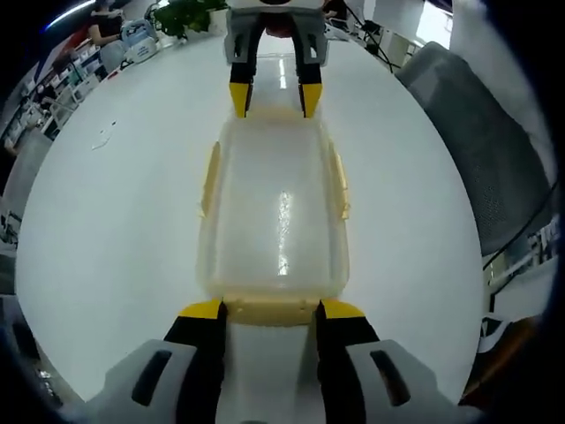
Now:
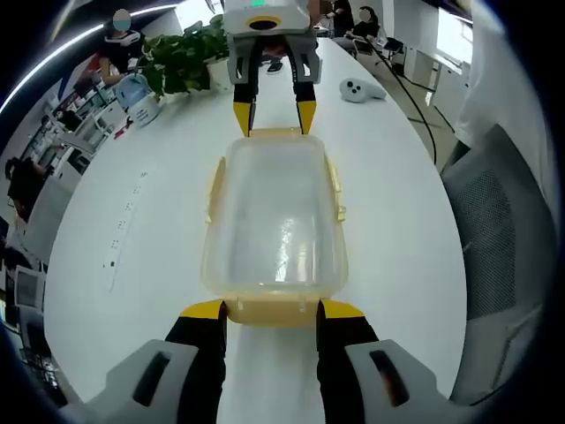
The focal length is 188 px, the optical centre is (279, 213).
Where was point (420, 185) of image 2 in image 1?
[376, 70]
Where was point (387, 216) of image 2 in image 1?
[352, 73]
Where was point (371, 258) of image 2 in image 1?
[345, 83]
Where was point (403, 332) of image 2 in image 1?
[388, 122]
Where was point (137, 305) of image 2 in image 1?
[135, 133]
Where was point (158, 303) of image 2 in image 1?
[163, 118]
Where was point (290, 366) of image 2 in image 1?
[300, 125]
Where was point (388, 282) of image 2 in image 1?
[362, 94]
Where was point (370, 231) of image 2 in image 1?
[341, 75]
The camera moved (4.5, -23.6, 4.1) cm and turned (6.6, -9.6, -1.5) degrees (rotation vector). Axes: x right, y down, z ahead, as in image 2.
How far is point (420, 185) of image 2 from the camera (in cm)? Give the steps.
Same point in image 1: (376, 70)
Lens distortion: too large to triangulate
Depth by eye ≈ 23.6 cm
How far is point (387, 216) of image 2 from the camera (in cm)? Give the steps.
Same point in image 1: (352, 73)
Lens distortion: too large to triangulate
Depth by eye ≈ 22.0 cm
